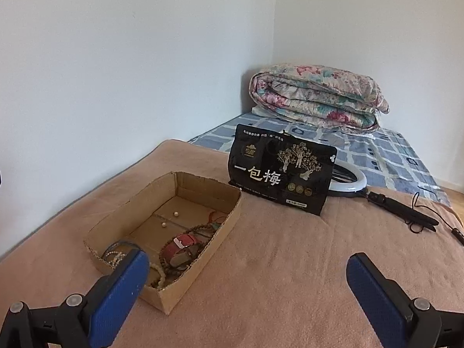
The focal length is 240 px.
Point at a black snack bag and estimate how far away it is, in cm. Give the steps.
Position in the image: (287, 169)
Opposite edges: (229, 154), (330, 182)
Size in the image = √((330 − 229)² + (182 − 154)²) = 105 px
Real size ≈ 23.6 cm
Distance from the camera = focal length × real size / size in the image = 240 × 23.6 / 105 = 53.9 cm
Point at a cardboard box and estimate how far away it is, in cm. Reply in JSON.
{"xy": [195, 198], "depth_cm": 49.6}
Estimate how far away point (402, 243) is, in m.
0.43
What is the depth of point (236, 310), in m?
0.29
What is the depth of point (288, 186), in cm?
51.5
